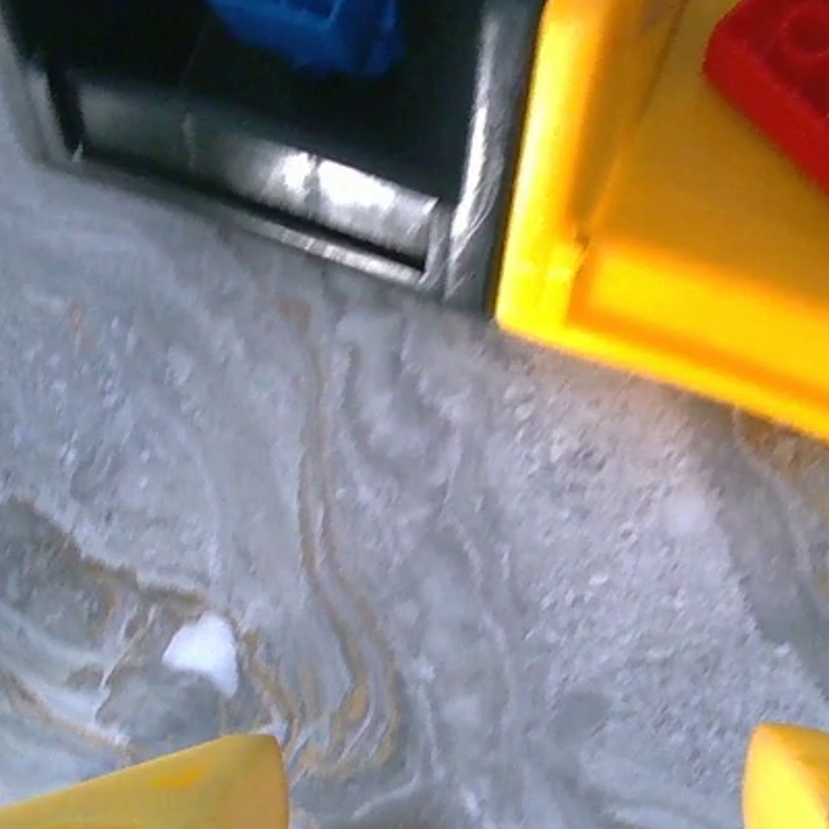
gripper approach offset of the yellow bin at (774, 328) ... 0.085 meters
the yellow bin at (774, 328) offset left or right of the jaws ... right: 0.052 meters
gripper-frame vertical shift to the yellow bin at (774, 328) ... up: 0.028 meters
